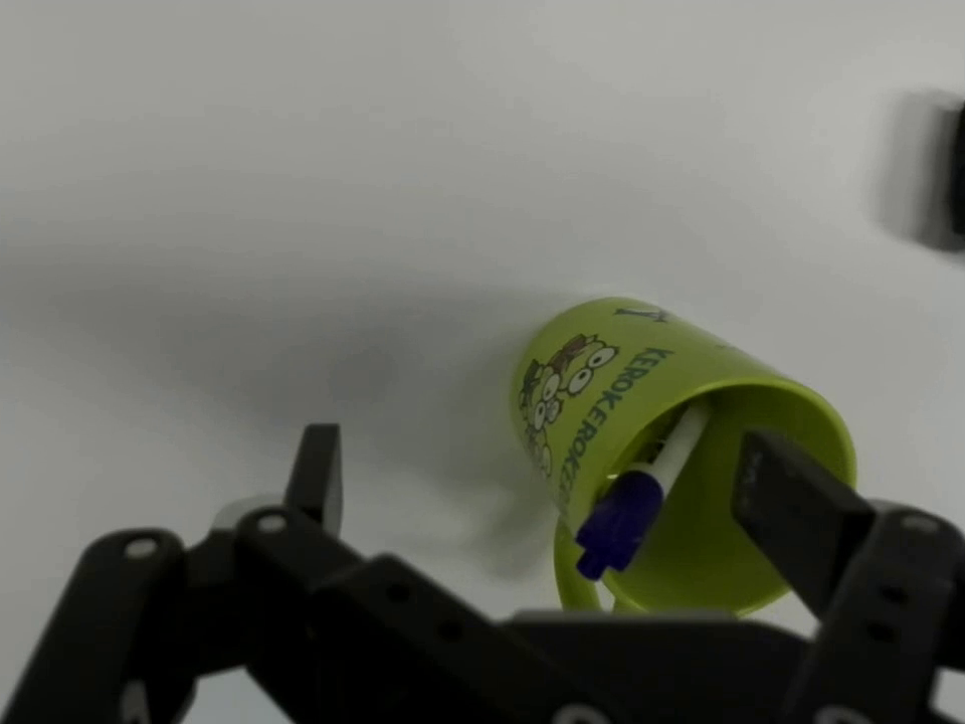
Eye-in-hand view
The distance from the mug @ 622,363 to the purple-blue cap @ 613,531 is 2.4 inches.
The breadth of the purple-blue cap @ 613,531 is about 0.6 inches.
